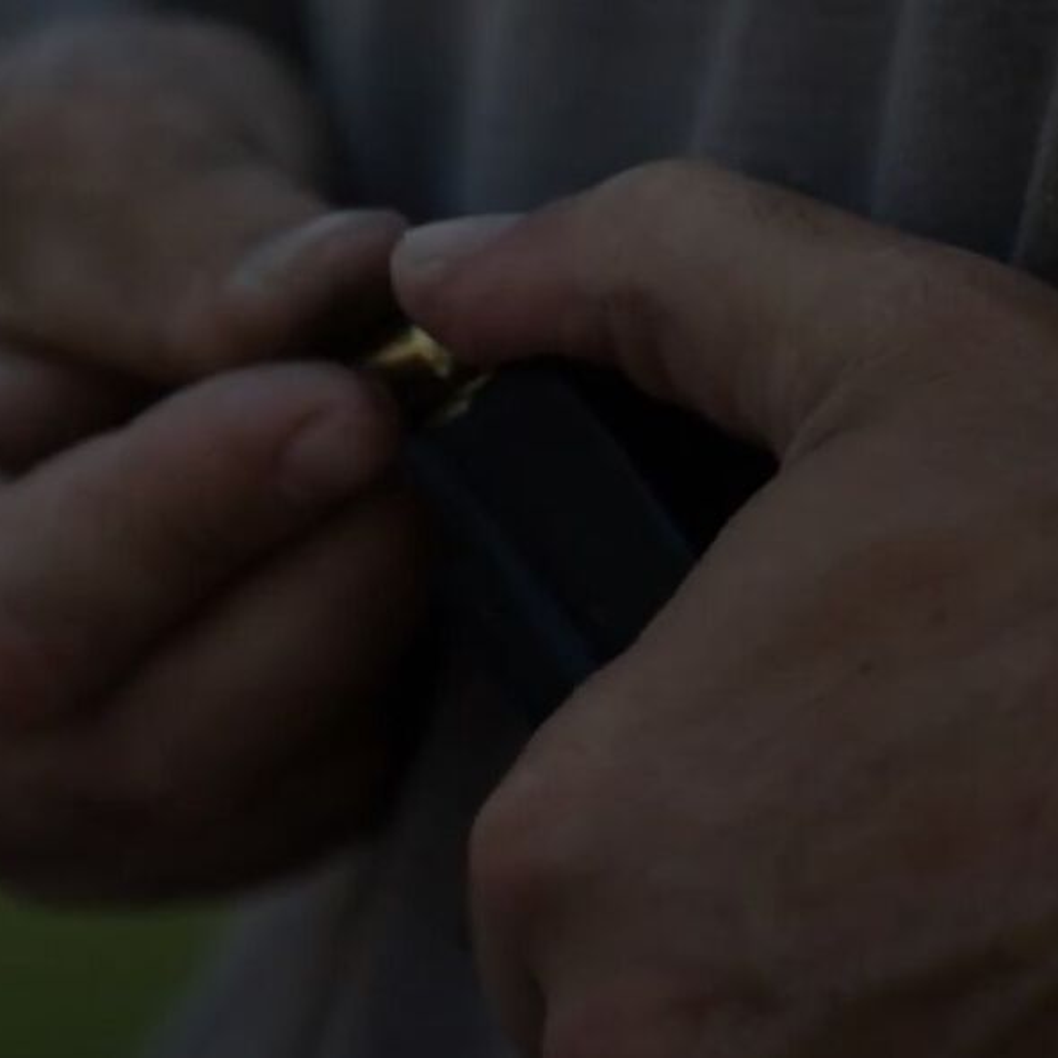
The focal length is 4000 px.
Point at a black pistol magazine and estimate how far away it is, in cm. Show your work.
Pixel: (570, 522)
Opposite edges: (469, 661), (658, 403)
Size in pixels = √((658 − 469)² + (661 − 403)²) = 320 px
Actual size ≈ 3.5 cm
Distance from the camera = focal length × actual size ÷ size in pixels = 4000 × 3.5 ÷ 320 = 43.8 cm
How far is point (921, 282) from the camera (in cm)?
40.2
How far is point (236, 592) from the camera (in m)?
0.49
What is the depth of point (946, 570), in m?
0.38
